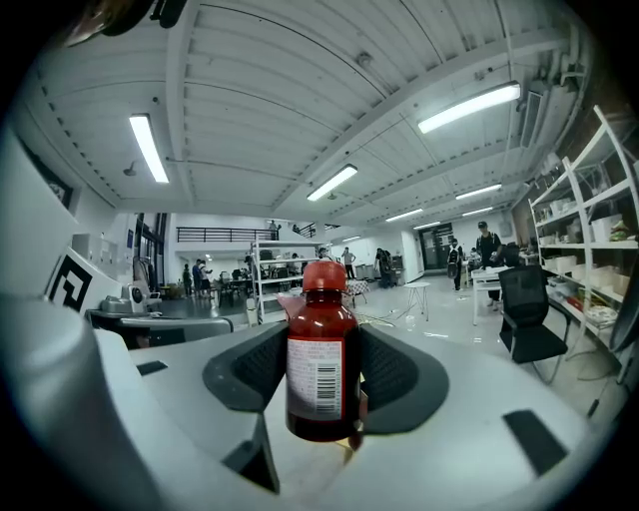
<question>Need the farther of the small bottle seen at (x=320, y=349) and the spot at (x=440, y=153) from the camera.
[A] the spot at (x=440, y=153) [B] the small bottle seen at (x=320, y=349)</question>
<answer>[A] the spot at (x=440, y=153)</answer>
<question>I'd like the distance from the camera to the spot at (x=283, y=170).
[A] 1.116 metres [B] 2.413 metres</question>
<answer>[B] 2.413 metres</answer>
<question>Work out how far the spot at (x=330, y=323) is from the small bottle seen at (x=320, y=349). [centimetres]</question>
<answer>1.7 centimetres</answer>
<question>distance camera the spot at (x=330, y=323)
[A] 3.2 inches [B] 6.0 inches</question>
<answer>[A] 3.2 inches</answer>
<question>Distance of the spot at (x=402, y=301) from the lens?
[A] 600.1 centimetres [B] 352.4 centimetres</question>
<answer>[B] 352.4 centimetres</answer>
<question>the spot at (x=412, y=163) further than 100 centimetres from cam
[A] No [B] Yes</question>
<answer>[B] Yes</answer>
